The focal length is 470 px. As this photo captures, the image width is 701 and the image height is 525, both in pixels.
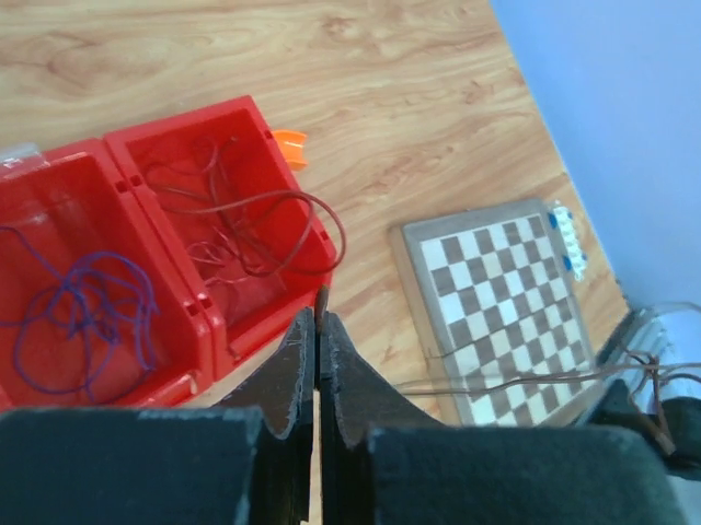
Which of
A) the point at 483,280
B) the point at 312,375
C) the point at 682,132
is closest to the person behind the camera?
the point at 312,375

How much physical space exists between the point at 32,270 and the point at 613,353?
2.592ft

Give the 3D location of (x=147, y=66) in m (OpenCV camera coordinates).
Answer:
(-0.175, -0.170, 0.398)

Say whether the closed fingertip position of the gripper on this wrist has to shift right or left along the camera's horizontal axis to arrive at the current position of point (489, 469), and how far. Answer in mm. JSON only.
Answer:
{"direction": "right", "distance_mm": 20}

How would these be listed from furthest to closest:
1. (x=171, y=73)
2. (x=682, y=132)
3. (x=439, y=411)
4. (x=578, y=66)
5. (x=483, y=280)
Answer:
1. (x=578, y=66)
2. (x=682, y=132)
3. (x=483, y=280)
4. (x=439, y=411)
5. (x=171, y=73)

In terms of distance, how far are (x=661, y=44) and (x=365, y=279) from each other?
60.5 cm

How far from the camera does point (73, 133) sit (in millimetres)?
348

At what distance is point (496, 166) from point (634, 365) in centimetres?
40.3

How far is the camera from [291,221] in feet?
1.248

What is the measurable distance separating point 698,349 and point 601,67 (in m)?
0.515

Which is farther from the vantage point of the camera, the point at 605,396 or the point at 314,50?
the point at 605,396

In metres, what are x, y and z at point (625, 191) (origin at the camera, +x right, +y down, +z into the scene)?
(0.470, -0.121, 0.836)

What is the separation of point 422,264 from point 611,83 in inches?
20.85

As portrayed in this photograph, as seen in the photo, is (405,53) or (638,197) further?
(638,197)

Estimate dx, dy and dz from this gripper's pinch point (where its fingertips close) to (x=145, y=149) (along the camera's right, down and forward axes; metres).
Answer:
(-0.130, -0.096, 0.167)

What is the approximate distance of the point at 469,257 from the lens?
559 mm

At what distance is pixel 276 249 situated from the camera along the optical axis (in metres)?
0.410

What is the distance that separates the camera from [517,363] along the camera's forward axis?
56.6cm

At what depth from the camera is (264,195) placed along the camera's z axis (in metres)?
0.349

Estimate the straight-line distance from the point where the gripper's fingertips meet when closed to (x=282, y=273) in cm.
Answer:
27.8

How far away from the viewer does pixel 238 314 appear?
393 mm

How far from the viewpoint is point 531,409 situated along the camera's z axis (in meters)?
0.564

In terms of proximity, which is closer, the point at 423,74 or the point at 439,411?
the point at 439,411

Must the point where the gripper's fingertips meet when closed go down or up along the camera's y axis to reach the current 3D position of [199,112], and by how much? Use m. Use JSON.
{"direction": "up", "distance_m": 0.126}

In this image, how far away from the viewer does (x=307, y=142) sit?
484 millimetres

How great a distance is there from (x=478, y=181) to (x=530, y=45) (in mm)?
363

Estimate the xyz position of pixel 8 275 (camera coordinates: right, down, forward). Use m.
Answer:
(-0.228, 0.008, 0.300)
